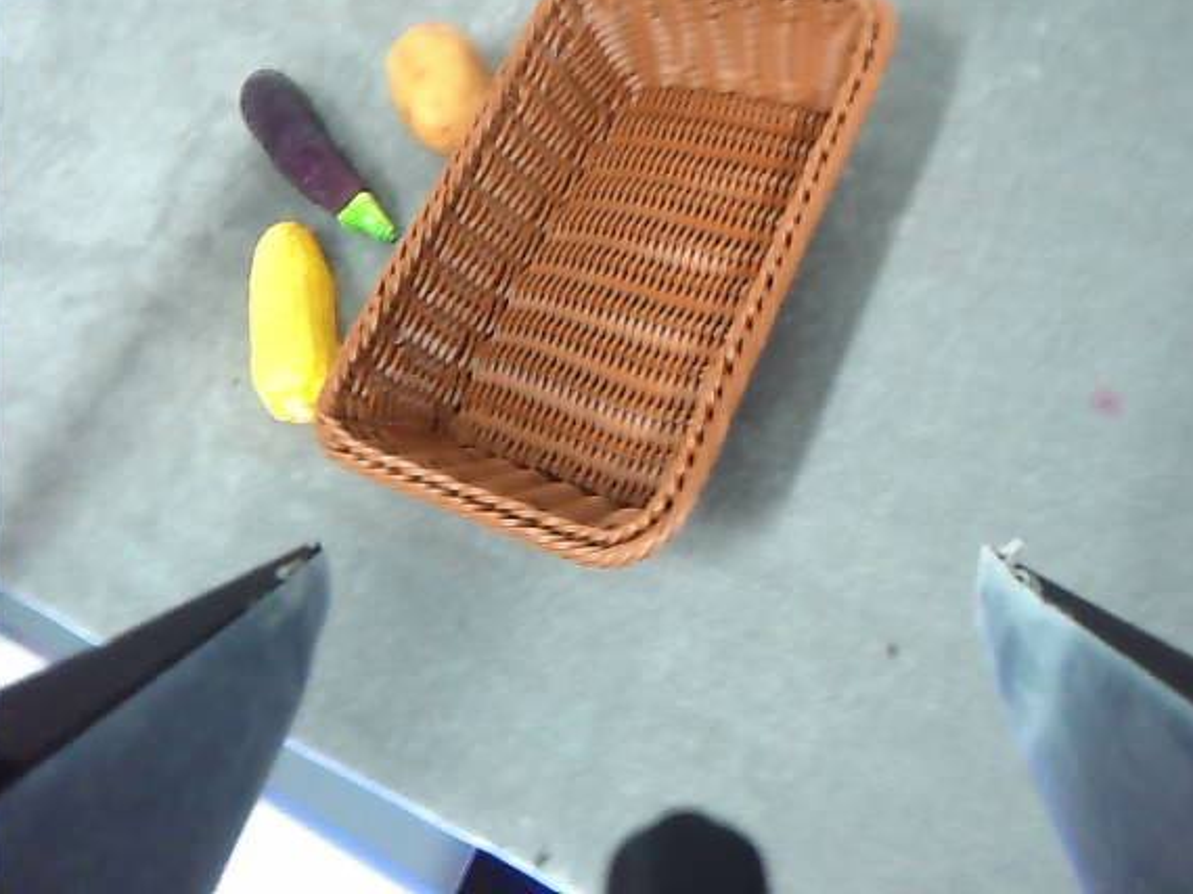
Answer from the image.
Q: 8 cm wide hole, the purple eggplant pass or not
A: yep
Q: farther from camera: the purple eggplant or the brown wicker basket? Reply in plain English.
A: The purple eggplant, by depth.
